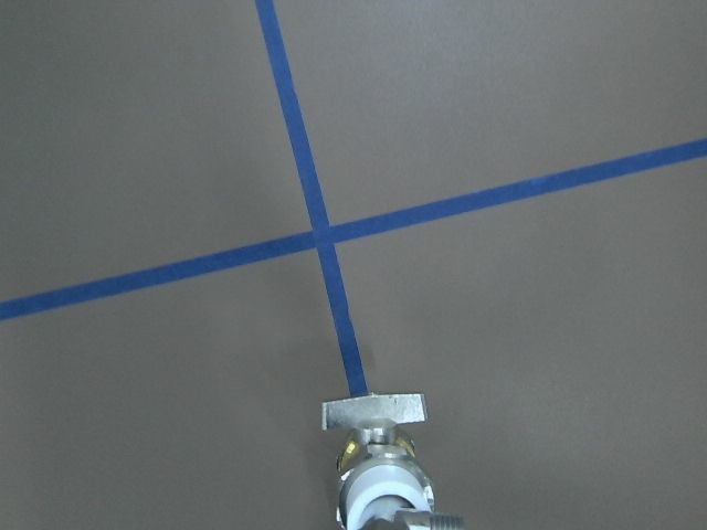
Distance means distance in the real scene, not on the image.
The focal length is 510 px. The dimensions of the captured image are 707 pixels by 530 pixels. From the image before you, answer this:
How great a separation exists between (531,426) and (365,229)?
0.476 feet

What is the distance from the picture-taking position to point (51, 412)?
0.921ft

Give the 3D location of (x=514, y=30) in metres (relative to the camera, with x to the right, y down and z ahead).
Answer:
(0.092, -0.134, 0.292)

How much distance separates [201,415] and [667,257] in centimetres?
27.7

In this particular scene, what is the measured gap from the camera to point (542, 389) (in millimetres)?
286

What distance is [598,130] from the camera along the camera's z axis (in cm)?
29.1

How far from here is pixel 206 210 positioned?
0.937ft

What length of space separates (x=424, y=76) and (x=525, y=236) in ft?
0.353

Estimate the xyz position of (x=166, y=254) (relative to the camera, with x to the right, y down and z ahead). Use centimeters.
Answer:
(-10.5, -0.5, 28.5)

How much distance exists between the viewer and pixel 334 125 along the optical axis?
28.9cm

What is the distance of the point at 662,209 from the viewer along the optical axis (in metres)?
0.290

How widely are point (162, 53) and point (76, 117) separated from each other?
0.060 m

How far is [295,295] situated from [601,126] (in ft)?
0.653

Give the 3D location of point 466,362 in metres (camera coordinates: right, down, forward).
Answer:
(0.063, 0.056, 0.286)

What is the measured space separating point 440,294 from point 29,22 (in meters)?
0.279

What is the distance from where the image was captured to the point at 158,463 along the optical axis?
28.1cm

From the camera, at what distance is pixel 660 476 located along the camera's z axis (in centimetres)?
28.6

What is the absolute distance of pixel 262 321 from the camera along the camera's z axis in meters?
0.284
